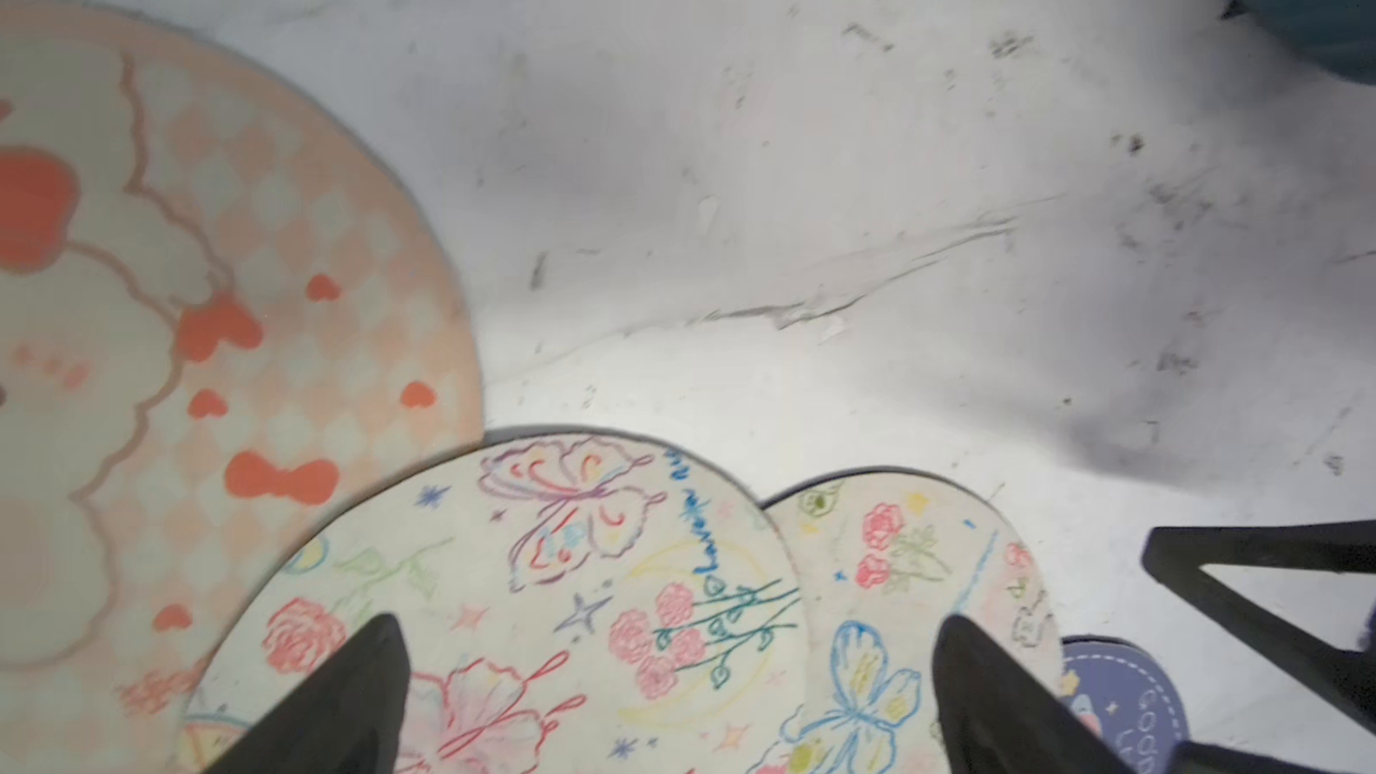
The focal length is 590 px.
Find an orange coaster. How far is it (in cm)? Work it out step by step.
Position in the image: (168, 340)
Edge pixels: (170, 31), (170, 753)
Apparent size = 753 - 31 = 722 px
Actual size ≈ 16.7 cm
Depth = focal length · actual size / apparent size = 590 · 16.7 / 722 = 13.6 cm
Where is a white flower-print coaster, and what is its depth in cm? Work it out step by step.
Position in the image: (585, 583)
Edge pixels: (227, 640), (806, 640)
Apparent size = 806 - 227 = 579 px
Actual size ≈ 16.9 cm
Depth = focal length · actual size / apparent size = 590 · 16.9 / 579 = 17.2 cm
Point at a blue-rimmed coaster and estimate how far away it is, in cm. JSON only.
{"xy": [1118, 688], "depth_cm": 25.1}
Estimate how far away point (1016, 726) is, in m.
0.074
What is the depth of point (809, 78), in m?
0.177
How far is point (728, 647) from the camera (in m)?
0.193
